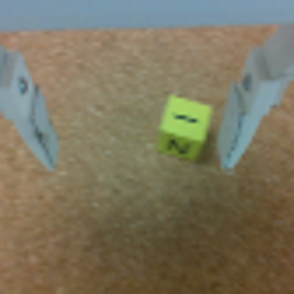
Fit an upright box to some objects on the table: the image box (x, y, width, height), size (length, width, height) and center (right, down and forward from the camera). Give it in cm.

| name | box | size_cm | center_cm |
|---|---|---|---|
| yellow-green letter cube | [158, 94, 56, 67] | [5.3, 4.3, 3.5] | [3.3, -2.0, 30.1] |

